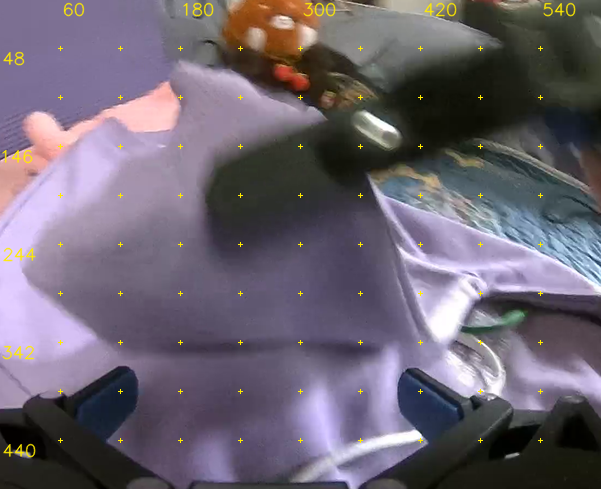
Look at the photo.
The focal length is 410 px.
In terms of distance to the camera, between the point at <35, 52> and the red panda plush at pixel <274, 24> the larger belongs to the red panda plush at pixel <274, 24>.
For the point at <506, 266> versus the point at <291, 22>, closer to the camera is the point at <506, 266>.
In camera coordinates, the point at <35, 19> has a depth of 12.9 inches.
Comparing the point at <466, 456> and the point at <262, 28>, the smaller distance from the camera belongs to the point at <466, 456>.
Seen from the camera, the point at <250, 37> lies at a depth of 21.5 inches.
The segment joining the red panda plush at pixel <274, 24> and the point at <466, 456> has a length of 23.0 inches.
